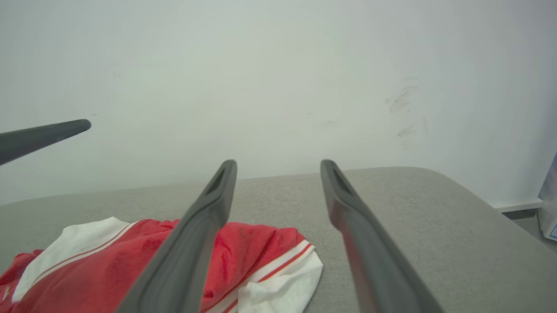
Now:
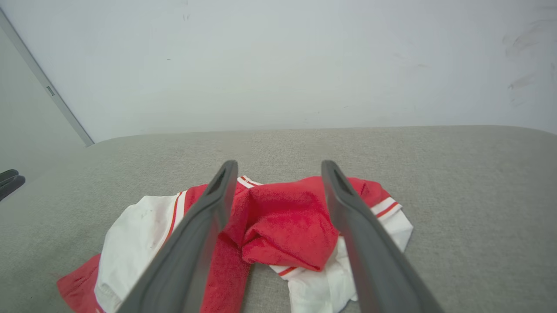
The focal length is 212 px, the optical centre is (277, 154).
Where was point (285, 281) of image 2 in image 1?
out of view
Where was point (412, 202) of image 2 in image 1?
[323, 241]
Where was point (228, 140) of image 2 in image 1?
[155, 196]
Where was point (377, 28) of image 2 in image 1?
[293, 93]
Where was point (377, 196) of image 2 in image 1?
[292, 240]
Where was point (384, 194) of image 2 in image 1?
[299, 238]
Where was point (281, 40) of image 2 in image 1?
[212, 99]
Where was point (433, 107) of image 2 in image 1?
[345, 154]
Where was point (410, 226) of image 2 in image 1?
[320, 264]
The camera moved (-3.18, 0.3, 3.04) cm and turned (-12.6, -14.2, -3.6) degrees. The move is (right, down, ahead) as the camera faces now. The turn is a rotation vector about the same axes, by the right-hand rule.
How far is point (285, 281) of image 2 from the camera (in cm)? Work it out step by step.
In image 1: out of view, so can't triangulate
Depth: about 19.5 cm
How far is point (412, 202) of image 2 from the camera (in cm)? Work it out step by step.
In image 1: (323, 241)
Lens distortion: small
Without the rotation = (323, 241) rotated by (12.6, 14.2, 3.6) degrees = (373, 199)
Parallax in x = 373 - 412 = -39 px
Pixels from centre = 373 - 277 = 96 px
Depth = (focal length * move right - pixels from centre * move ahead) / parallax = (212 * (-3.18) - 96 * 3.04) / (-39) = (-674.16 - 291.84) / (-39) = -966 / (-39) = 24.8 cm
